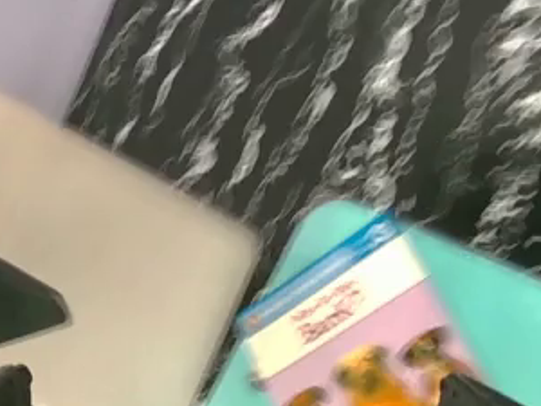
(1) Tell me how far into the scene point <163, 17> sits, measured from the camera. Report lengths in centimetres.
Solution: 79.4 centimetres.
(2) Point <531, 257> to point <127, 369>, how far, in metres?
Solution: They're about 0.299 metres apart.
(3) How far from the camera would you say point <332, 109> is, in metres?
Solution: Point <332, 109> sits about 0.618 metres away.
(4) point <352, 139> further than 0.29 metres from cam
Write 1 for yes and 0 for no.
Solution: 1
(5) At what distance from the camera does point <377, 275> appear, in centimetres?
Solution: Somewhere near 53.0 centimetres.
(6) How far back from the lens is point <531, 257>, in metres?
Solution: 0.479 metres or so.
